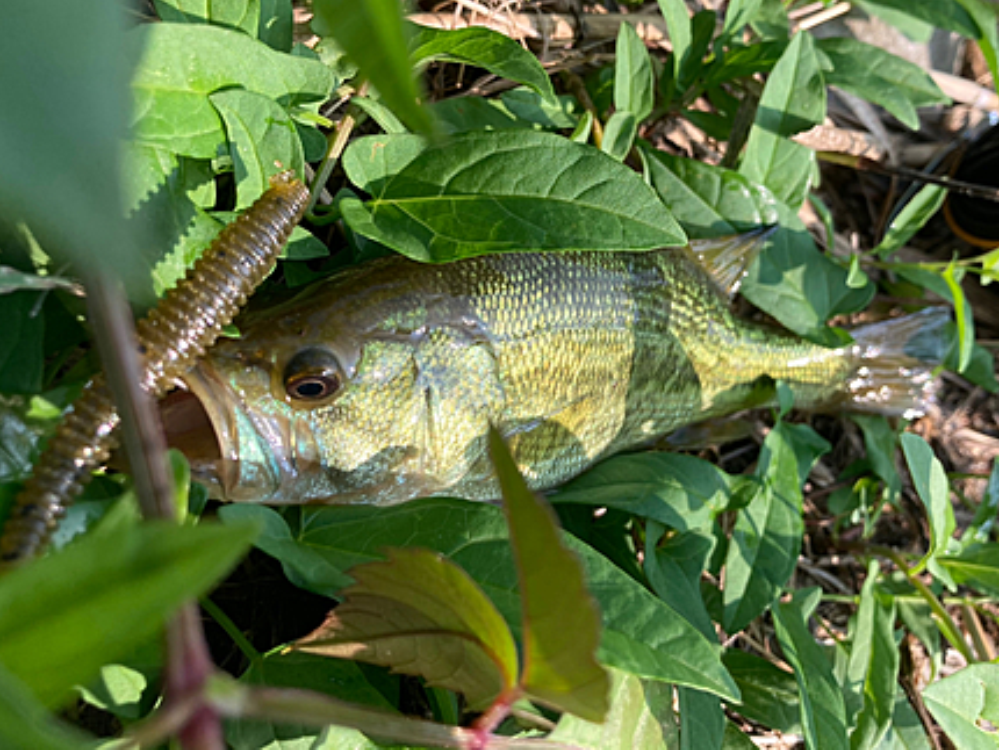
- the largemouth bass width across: 67 mm
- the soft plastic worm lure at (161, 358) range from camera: 244 mm
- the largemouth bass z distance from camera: 319 mm
